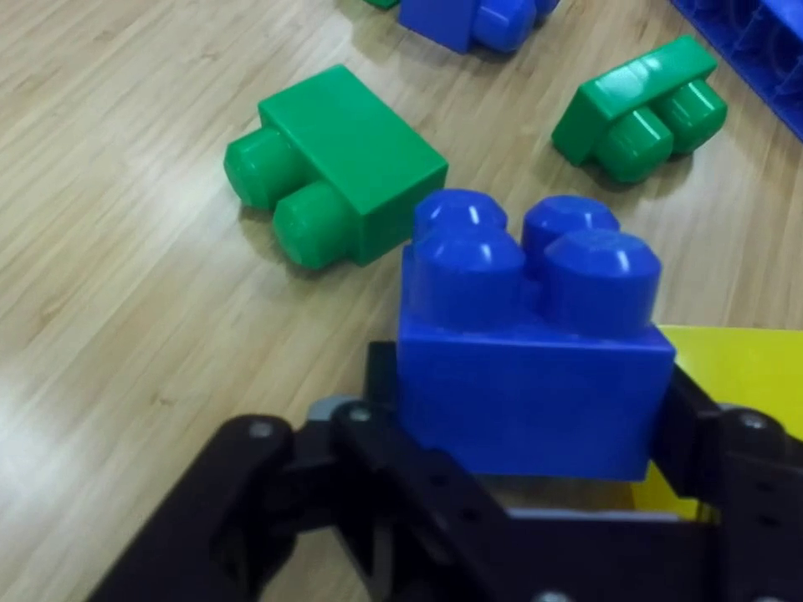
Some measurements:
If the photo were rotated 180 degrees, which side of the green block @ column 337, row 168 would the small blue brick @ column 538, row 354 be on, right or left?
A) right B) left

B

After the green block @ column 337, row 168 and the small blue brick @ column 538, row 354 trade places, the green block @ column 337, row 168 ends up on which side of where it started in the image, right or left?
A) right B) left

A

